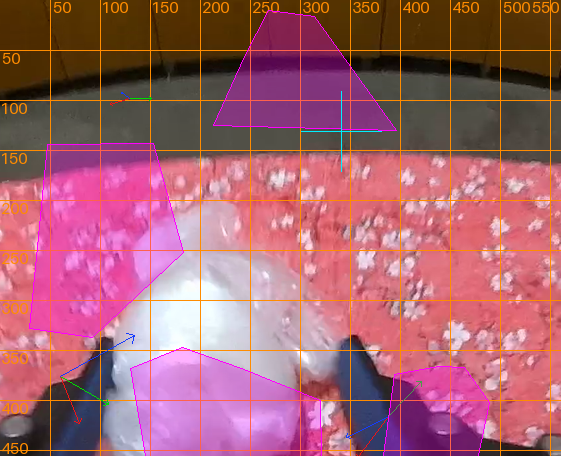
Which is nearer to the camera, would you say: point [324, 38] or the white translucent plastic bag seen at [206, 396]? white translucent plastic bag seen at [206, 396]
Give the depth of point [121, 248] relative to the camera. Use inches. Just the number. 6.9
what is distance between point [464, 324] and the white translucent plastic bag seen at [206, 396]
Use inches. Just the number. 4.4
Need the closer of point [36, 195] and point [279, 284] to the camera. point [279, 284]
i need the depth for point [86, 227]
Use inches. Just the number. 7.3
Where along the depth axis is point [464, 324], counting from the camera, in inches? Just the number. 5.8
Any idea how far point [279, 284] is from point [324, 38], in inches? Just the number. 52.9
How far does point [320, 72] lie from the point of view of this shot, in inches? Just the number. 53.2
